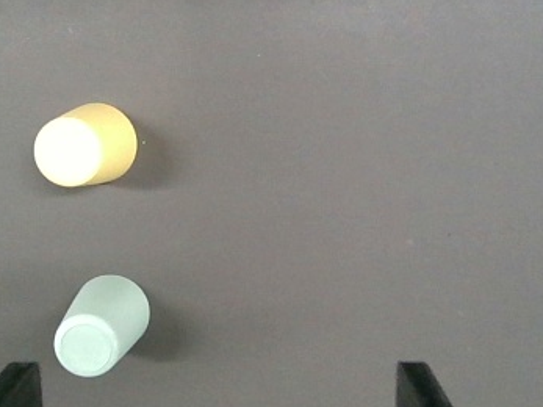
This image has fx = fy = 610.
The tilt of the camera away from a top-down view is 11°.
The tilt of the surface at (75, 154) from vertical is 81°.
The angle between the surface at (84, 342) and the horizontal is 1°.
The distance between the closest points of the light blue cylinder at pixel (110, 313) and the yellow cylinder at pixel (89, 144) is 101 mm.
